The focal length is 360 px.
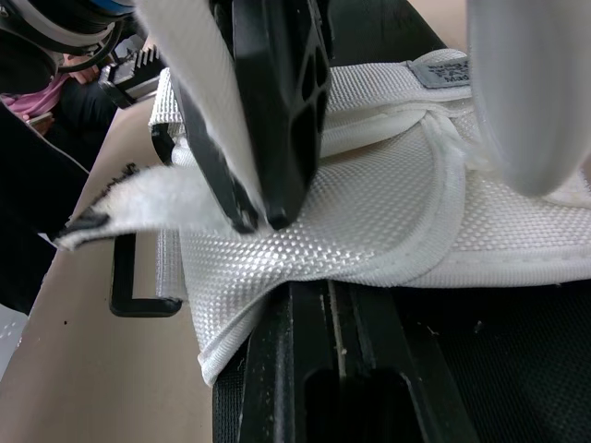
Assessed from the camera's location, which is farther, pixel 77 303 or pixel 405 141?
pixel 77 303

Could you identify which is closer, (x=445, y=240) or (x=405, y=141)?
(x=445, y=240)

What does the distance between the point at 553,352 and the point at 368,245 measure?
0.05 metres

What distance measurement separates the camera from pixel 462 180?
0.259 feet

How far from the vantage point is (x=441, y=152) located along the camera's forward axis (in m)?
0.09

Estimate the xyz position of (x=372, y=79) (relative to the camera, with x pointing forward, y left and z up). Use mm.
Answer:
(104, -22, 41)

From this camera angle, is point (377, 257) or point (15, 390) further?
point (15, 390)

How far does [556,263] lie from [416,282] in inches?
1.12

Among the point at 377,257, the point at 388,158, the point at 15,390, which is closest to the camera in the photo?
the point at 377,257

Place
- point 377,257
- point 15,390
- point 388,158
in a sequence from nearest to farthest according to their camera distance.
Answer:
point 377,257
point 388,158
point 15,390

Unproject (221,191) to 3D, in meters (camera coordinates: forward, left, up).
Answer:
(0.060, 0.013, 0.005)

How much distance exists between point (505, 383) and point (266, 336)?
51 millimetres

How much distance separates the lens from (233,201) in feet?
0.20

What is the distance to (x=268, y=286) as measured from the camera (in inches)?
2.75

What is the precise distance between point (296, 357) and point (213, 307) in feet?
0.09

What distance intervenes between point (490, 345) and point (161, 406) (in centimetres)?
9.1

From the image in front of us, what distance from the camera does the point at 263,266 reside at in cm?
7.0

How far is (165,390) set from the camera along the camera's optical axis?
0.11m

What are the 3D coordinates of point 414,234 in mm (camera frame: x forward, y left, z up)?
(65, -21, -2)

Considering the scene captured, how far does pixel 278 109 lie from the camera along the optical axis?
0.201ft

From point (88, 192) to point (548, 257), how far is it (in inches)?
10.42

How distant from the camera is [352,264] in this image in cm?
6.6

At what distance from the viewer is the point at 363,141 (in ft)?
0.31
